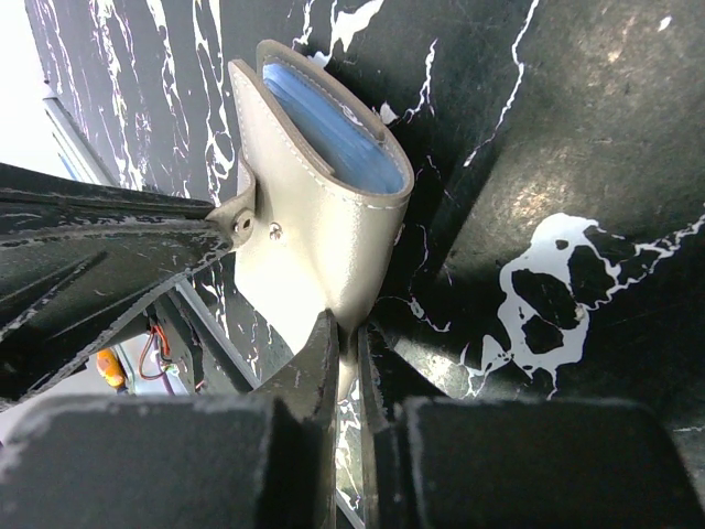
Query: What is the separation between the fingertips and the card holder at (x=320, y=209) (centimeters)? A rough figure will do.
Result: roughly 5 centimeters
